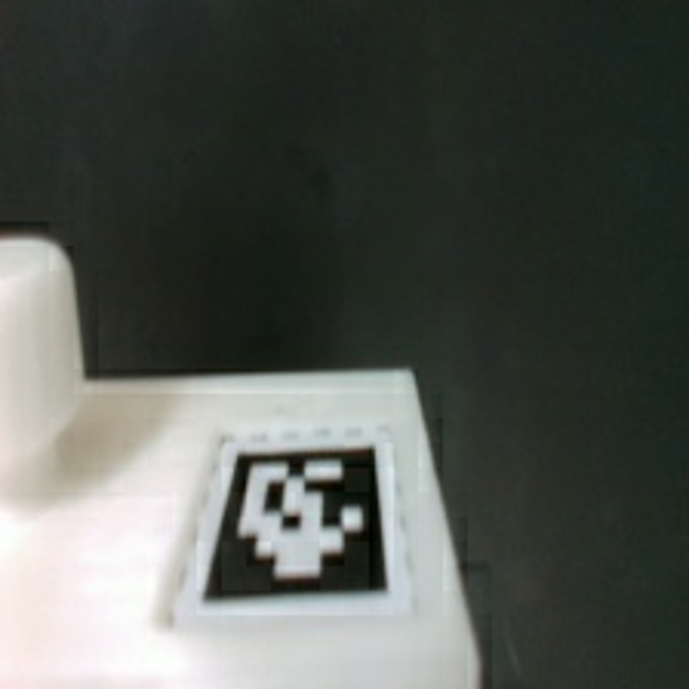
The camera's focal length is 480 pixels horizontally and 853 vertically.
distance point (502, 179) and point (235, 161)
a) 0.162 meters b) 0.077 meters
b)
How much distance lies between point (644, 99) and point (515, 607), point to point?
a) 0.099 meters b) 0.218 meters c) 0.045 meters
a)
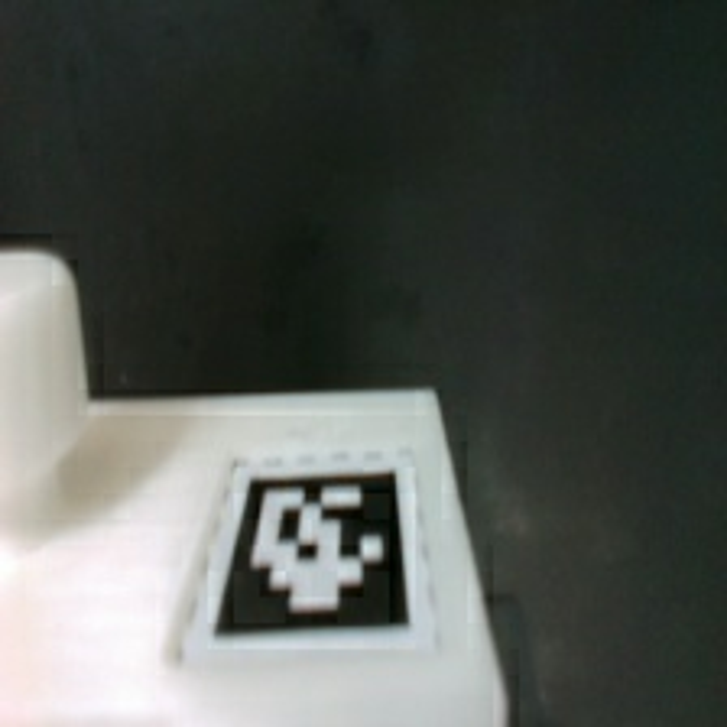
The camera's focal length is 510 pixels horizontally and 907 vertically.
distance point (628, 579) and point (699, 397)
a) 0.023 meters b) 0.035 meters
b)
How much distance lies between point (653, 332) and point (371, 287), point to point?
a) 0.157 meters b) 0.076 meters
b)
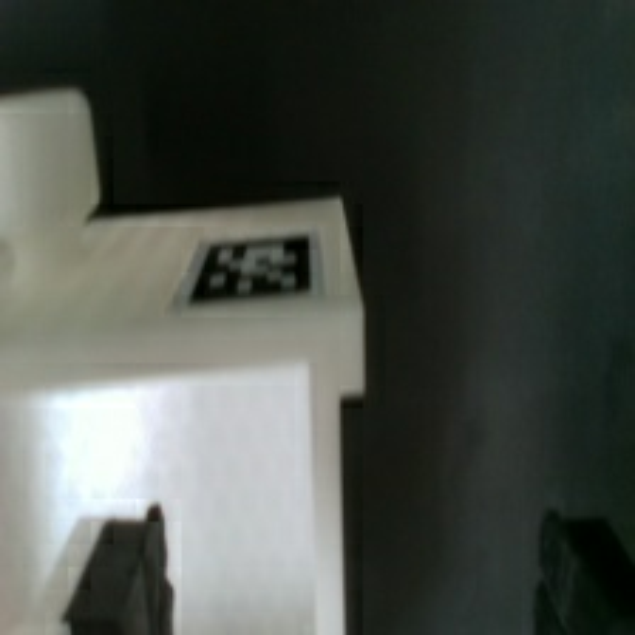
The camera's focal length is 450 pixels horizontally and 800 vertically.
distance point (511, 429) and point (494, 406)
0.006 meters.
How much distance lies between point (358, 199) and point (296, 77), point to point?
a) 0.012 meters b) 0.022 meters
b)
